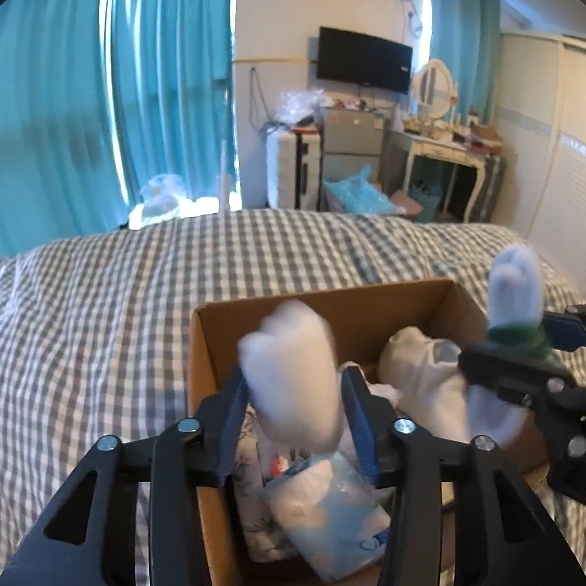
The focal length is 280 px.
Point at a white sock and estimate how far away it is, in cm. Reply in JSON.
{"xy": [293, 374], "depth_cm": 10.1}
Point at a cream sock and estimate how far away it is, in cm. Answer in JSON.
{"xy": [417, 374], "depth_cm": 19.5}
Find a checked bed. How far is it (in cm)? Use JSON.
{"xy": [70, 325], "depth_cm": 26.5}
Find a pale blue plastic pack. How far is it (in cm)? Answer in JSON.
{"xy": [327, 510], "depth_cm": 11.2}
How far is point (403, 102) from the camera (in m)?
1.550
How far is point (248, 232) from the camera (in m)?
0.367
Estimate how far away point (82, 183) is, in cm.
115.4
